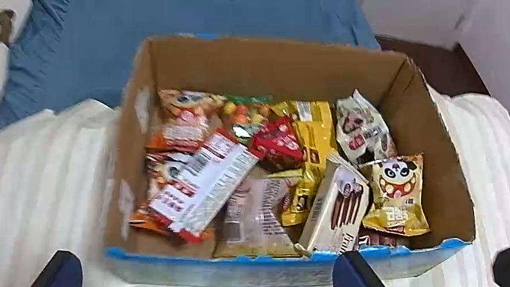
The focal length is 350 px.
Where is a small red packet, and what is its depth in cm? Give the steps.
Location: (277, 142)
Edges: (256, 155), (299, 139)
Span in pixels = sqrt((299 - 256)**2 + (155 - 139)**2) = 46 px
Actual span ~ 4.4 cm
Distance from the camera = focal length * actual span / span in pixels = 350 * 4.4 / 46 = 33.5 cm
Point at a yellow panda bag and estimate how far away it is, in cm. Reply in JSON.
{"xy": [397, 193], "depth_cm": 27.6}
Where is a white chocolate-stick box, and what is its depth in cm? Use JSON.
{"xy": [337, 210], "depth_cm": 27.3}
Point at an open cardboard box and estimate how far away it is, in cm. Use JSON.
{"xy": [146, 71], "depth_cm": 34.7}
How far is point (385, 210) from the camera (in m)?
0.28
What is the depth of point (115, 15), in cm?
96.6
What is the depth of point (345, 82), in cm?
36.8
